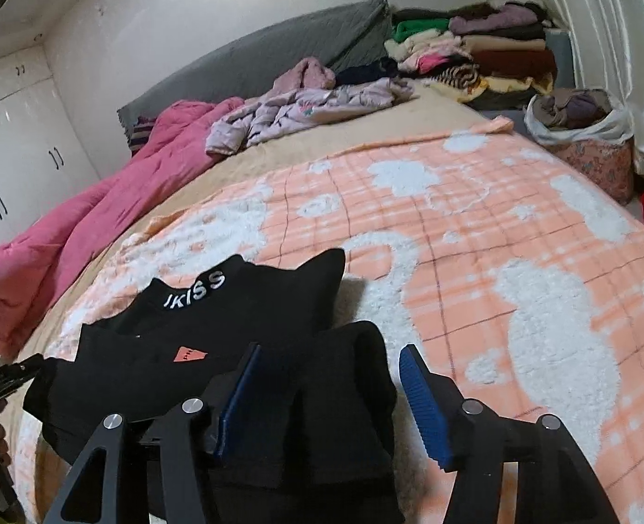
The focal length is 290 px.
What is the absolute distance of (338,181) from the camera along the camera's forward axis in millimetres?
441

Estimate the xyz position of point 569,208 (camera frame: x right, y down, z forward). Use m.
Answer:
(0.278, -0.067, 0.229)

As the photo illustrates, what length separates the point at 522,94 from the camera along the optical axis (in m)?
0.993

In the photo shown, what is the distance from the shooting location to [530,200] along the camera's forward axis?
0.859 ft

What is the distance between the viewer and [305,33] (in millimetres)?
1433

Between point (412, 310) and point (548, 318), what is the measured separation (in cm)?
10.8

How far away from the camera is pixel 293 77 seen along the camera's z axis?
1.366 meters

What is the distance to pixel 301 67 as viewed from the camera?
137.1cm

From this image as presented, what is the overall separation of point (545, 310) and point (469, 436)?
163mm

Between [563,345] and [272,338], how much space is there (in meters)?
0.212

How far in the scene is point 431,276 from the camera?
229 mm

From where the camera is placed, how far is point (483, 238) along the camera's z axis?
24.3cm

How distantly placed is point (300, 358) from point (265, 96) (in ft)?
5.474

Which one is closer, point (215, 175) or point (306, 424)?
point (306, 424)

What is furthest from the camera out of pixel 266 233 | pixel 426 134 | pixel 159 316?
pixel 426 134

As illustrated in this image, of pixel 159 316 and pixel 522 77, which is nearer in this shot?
pixel 159 316

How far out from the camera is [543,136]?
0.837 meters

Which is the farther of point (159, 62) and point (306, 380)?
point (159, 62)

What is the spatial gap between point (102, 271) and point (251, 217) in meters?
0.442

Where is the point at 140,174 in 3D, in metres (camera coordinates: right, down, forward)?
(-0.652, -0.323, 0.842)

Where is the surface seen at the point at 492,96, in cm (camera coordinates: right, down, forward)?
(81.9, -82.8, 104.7)

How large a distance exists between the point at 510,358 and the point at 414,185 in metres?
0.268

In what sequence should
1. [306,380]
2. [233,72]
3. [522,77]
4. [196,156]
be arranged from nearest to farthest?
[306,380]
[196,156]
[522,77]
[233,72]
